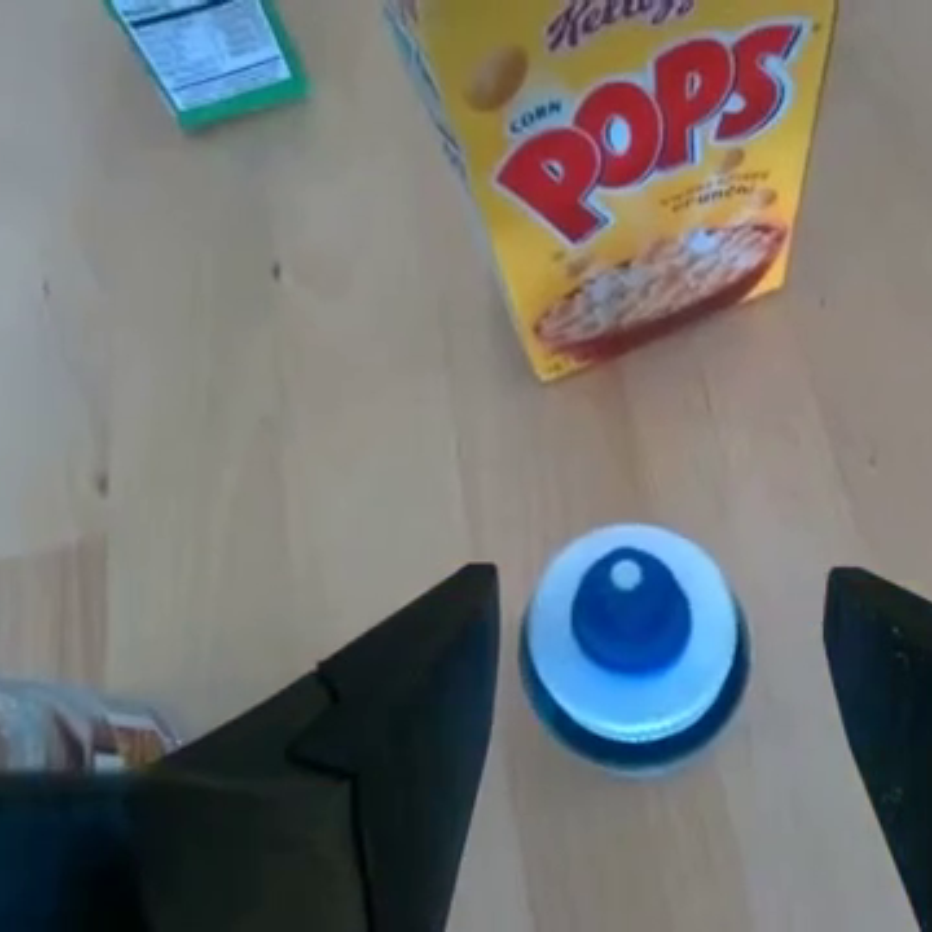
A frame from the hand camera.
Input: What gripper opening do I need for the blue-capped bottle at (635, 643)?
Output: About 3.2 centimetres.
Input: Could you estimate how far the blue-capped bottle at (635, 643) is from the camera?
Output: About 10.4 centimetres.
